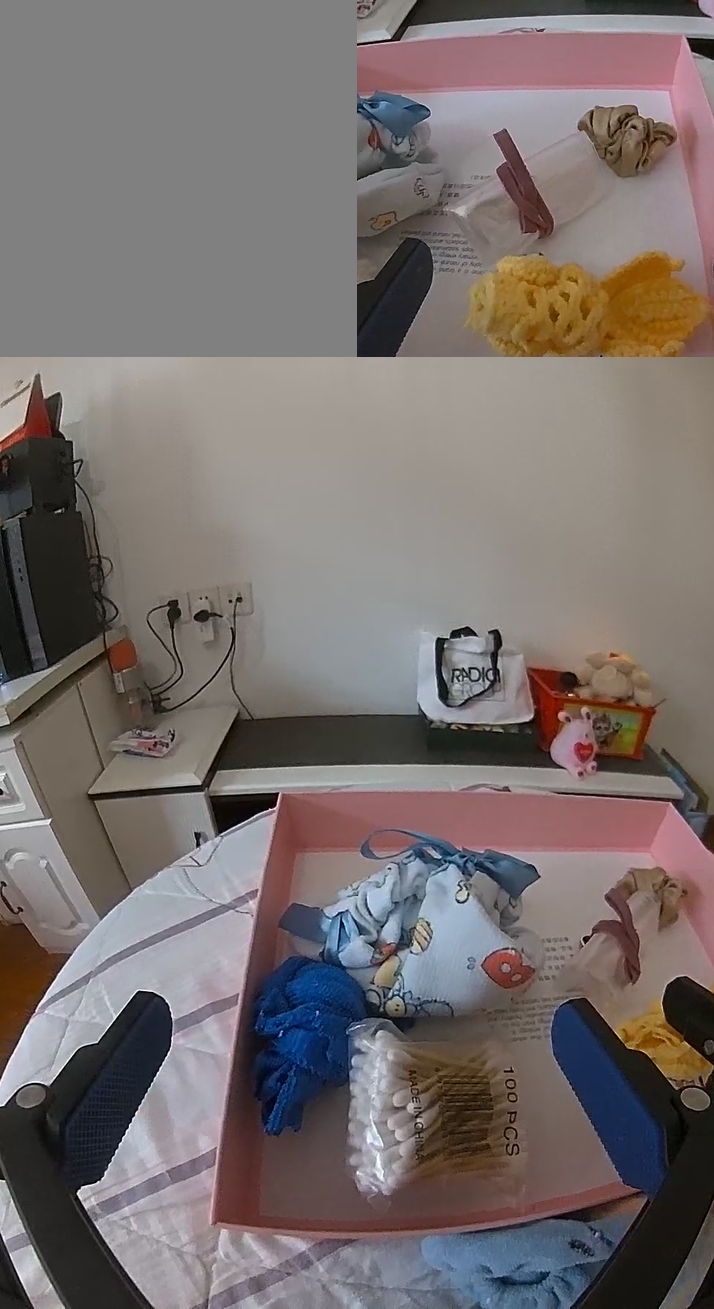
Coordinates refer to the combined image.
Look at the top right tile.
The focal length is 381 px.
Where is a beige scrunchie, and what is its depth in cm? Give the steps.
Location: (628, 138)
Edge pixels: (596, 106), (655, 161)
Apparent span = √((655 - 596)² + (161 - 106)²) = 81 px
Real span ≈ 4.8 cm
Distance from the camera = focal length × real span / apparent span = 381 × 4.8 / 81 = 22.6 cm
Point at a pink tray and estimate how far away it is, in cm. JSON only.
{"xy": [705, 138], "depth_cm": 20.4}
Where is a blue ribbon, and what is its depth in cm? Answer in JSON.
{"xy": [402, 112], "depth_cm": 18.6}
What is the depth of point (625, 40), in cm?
25.7
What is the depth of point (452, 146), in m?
0.248
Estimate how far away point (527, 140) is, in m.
0.251
